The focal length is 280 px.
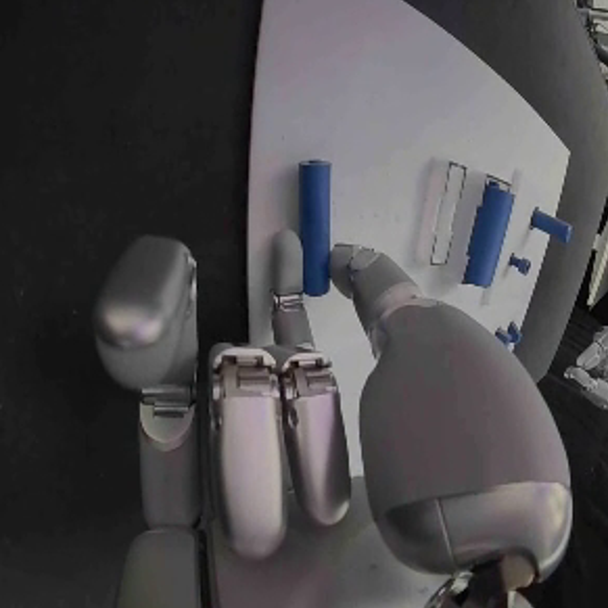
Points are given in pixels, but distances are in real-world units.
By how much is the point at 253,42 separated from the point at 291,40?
0.052ft

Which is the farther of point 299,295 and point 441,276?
point 441,276

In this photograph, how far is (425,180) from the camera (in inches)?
6.20

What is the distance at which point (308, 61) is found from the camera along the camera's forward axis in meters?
0.11

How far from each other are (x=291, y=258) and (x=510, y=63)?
21.7 centimetres

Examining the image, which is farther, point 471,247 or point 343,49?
point 471,247

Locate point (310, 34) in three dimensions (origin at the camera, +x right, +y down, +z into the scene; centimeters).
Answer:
(-0.1, -9.5, 10.4)

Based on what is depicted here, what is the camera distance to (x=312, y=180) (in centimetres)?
11.8

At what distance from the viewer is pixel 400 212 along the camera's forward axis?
6.25 inches

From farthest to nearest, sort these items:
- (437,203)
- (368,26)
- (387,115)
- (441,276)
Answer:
1. (441,276)
2. (437,203)
3. (387,115)
4. (368,26)

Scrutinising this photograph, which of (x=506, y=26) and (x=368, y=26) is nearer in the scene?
(x=368, y=26)

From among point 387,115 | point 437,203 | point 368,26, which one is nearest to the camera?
point 368,26

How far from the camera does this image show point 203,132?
10.8cm

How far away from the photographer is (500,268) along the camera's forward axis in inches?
8.76

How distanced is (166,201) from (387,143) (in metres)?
0.11

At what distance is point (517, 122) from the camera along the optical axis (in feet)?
0.57

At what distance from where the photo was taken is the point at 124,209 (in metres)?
0.11

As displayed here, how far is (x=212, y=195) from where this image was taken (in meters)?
0.12

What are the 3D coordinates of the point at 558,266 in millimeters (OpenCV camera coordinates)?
(425, -57, 344)

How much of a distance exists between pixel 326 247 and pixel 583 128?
44.6cm

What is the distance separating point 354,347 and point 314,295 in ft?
0.19

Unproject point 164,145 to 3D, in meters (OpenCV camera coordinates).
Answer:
(-0.059, -0.052, 0.104)

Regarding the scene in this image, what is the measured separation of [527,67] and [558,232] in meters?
0.13
